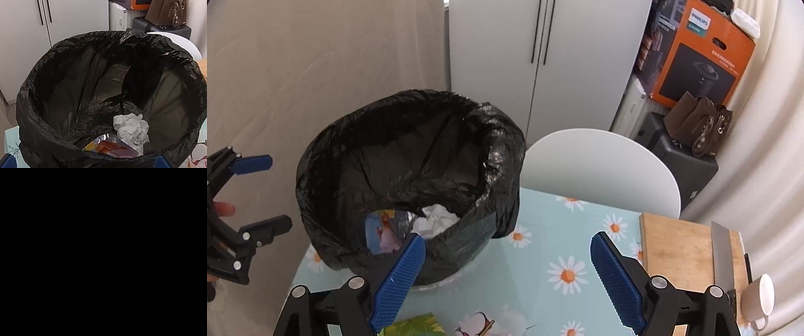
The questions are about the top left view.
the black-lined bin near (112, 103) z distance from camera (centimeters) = 39.1
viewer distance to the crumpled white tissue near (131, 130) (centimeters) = 29.5
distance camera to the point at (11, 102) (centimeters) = 134.0
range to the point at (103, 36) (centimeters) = 29.6
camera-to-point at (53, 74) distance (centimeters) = 27.2
